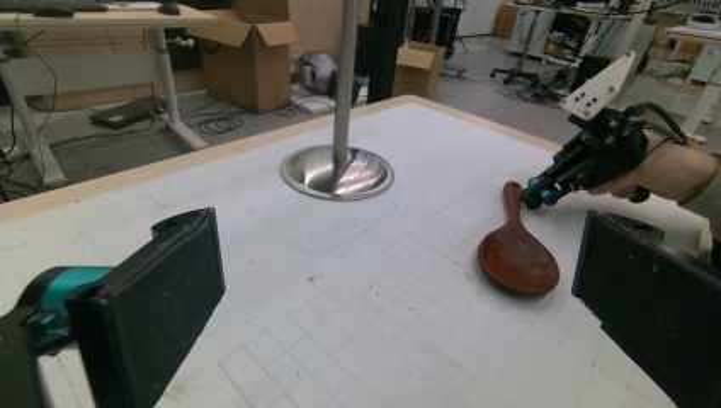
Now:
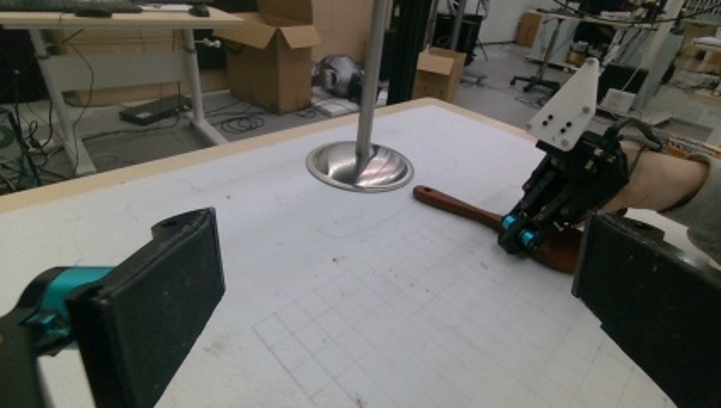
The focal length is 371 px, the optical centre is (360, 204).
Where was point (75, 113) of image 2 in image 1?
[40, 118]
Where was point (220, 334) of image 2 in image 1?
[182, 373]
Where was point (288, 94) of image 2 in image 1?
[267, 92]
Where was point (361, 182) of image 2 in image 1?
[339, 190]
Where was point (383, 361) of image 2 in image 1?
[364, 394]
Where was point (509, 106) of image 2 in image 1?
[490, 99]
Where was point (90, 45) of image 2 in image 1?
[54, 46]
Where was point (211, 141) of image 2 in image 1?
[188, 144]
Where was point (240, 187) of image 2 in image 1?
[208, 201]
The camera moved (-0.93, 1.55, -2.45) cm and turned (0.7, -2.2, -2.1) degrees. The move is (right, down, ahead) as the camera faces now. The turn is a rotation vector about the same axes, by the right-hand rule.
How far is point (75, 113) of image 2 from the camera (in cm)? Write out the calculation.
Same point in image 1: (40, 118)
Lens distortion: small
With the camera's turn undone = (40, 118) rotated by (-0.7, 2.2, 2.1) degrees = (68, 114)
Shift in x = 68 − 75 = -7 px, too small to triangulate
Depth by eye ≈ 203.3 cm
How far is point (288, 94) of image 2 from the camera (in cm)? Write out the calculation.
Same point in image 1: (267, 92)
Lens distortion: small
With the camera's turn undone = (267, 92) rotated by (-0.7, 2.2, 2.1) degrees = (286, 95)
Shift in x = 286 − 288 = -2 px, too small to triangulate
Depth by eye ≈ 234.5 cm
